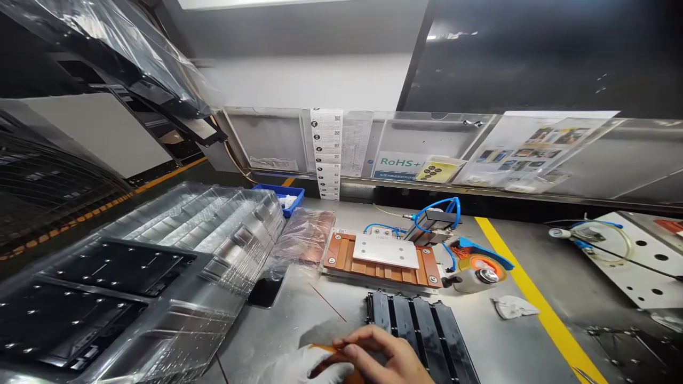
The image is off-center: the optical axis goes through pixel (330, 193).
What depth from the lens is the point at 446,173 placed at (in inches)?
21.89

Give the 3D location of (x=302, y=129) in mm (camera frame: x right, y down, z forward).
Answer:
(-88, -270, 537)

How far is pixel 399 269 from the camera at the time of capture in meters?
0.453

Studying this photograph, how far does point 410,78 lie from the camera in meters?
0.408

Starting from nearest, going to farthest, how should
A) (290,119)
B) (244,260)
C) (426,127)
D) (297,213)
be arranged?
(244,260)
(426,127)
(290,119)
(297,213)

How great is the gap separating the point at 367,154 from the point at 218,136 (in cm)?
48.8

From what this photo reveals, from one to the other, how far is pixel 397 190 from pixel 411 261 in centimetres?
72.6

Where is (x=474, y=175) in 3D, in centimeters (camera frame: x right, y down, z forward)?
(47.6, -7.4, 55.4)

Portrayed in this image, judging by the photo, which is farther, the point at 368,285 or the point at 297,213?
the point at 297,213

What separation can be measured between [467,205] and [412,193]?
34.01 inches

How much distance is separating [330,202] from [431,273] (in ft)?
1.764

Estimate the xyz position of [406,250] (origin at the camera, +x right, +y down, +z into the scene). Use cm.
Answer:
(21.2, 21.4, 46.9)

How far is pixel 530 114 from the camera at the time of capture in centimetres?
40.3

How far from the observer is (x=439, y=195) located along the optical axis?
104.4 centimetres

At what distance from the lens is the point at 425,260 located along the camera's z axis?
0.475m

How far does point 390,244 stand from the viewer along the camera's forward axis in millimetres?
488

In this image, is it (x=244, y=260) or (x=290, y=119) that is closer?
(x=244, y=260)

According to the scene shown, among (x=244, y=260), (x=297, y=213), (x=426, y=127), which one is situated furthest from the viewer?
(x=297, y=213)

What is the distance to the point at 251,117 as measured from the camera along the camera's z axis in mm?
553

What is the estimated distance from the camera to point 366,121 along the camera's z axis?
0.481m

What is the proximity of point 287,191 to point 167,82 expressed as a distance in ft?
1.741

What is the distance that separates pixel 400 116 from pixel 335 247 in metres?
0.521
